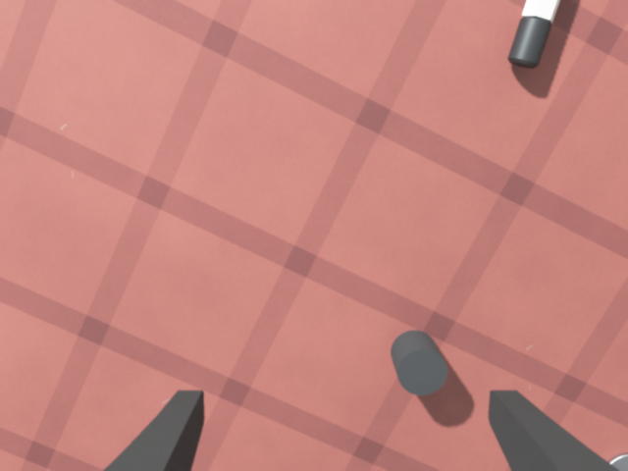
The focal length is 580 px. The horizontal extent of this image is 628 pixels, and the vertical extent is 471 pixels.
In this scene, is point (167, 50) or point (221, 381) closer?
point (167, 50)

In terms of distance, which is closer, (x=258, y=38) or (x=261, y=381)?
(x=258, y=38)

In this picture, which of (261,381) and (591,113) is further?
(261,381)

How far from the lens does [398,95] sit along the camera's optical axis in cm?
19.6

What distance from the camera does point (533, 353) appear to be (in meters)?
0.217

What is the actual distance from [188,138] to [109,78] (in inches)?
1.28

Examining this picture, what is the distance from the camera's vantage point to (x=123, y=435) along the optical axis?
0.223 m

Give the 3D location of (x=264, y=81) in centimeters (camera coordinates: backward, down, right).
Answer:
(-19.4, -5.2, -1.7)

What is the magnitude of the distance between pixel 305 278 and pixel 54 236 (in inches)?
3.56

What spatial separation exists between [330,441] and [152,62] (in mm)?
153

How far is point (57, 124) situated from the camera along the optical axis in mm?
197

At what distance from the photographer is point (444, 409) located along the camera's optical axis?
0.221 meters

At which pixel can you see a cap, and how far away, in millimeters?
(418, 363), 198 millimeters

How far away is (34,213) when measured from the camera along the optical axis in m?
0.203

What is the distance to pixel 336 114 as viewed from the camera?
19.7 centimetres

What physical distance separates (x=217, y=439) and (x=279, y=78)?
13.7 cm

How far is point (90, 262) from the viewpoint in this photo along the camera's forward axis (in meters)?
0.207

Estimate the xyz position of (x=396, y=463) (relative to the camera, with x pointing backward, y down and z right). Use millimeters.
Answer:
(-226, 89, 32)
